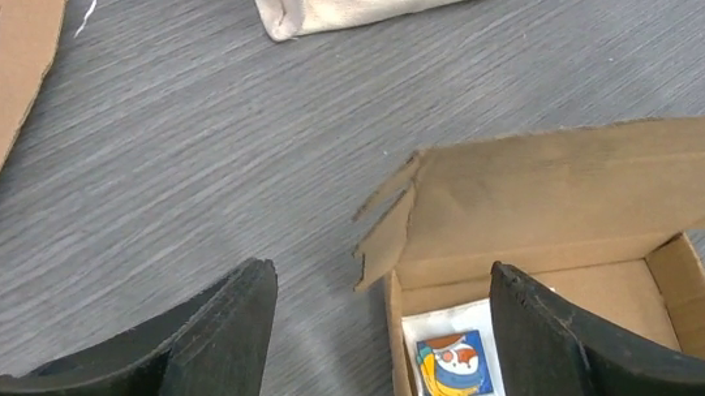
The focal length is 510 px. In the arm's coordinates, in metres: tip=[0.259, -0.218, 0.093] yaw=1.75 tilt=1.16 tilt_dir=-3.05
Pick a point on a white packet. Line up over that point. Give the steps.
White packet: at (451, 345)
Spot straight below the gripper: (345, 300)
Gap right in the picture ≈ 0.040 m
Gap up in the picture ≈ -0.019 m
Picture right, in the arm's axes = (cos(yaw), sin(yaw)) = (cos(1.75), sin(1.75)) = (-0.178, 0.984)
Picture up, in the arm's axes = (-sin(yaw), cos(yaw)) = (-0.984, -0.178)
Move = gap right * picture right + gap up * picture up = 0.040 * (-0.178, 0.984) + (-0.019) * (-0.984, -0.178) = (0.012, 0.043) m
Target = tip + move = (0.259, -0.218) + (0.012, 0.043) = (0.271, -0.175) m
Length of the move = sqrt(0.012^2 + 0.043^2) = 0.045 m
Already lined up (within 0.02 m)? 0.045 >= 0.02, so no
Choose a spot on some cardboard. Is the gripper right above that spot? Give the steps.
Cardboard: at (590, 209)
Spot straight below the gripper: (345, 300)
Gap right in the picture ≈ 0.070 m
Gap up in the picture ≈ 0.024 m
Picture right, in the arm's axes = (cos(yaw), sin(yaw)) = (cos(1.75), sin(1.75)) = (-0.178, 0.984)
Picture up, in the arm's axes = (-sin(yaw), cos(yaw)) = (-0.984, -0.178)
Move = gap right * picture right + gap up * picture up = 0.070 * (-0.178, 0.984) + 0.024 * (-0.984, -0.178) = (-0.036, 0.065) m
Target = tip + move = (0.259, -0.218) + (-0.036, 0.065) = (0.223, -0.153) m
Length of the move = sqrt((-0.036)^2 + 0.065^2) = 0.074 m
Lined up (within 0.02 m)? 0.074 >= 0.02, so no
